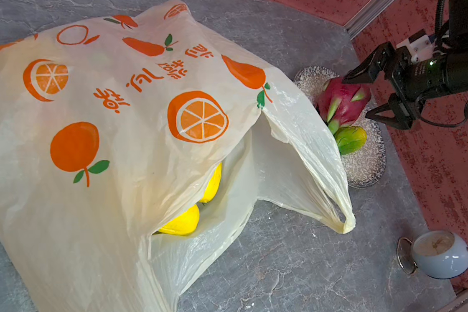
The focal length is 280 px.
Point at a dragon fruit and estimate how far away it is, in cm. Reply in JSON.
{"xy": [343, 101], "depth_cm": 52.7}
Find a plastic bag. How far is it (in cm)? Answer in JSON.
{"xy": [92, 121], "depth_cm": 23.4}
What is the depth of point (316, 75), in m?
0.62
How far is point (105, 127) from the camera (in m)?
0.23
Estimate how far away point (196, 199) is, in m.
0.21
